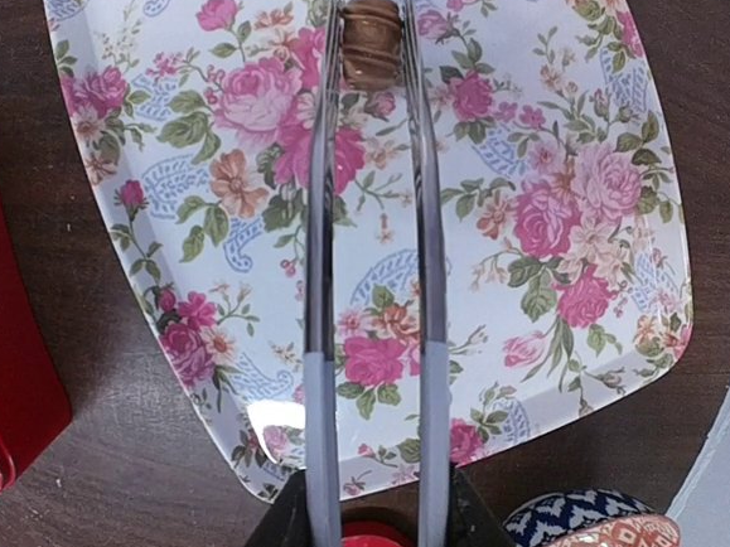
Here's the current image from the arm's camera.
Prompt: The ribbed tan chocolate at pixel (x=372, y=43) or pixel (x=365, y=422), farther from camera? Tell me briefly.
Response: Pixel (x=365, y=422) is more distant.

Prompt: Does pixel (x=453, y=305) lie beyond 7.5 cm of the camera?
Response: yes

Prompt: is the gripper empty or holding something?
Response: It's holding a small brown ribbed item between its tips.

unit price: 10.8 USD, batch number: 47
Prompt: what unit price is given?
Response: The unit price is 10.8 USD.

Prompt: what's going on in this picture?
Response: A two-fingered gripper holds a small brown ribbed piece above a white floral tray on a dark wood surface, with red and patterned items partly visible at the edges.

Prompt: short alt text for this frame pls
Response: Gripper holding brown piece over floral tray

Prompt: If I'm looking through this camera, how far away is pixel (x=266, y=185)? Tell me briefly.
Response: I'd say 14.8 cm.

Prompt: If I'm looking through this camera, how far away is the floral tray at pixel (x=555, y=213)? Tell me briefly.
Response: Around 15.3 cm.

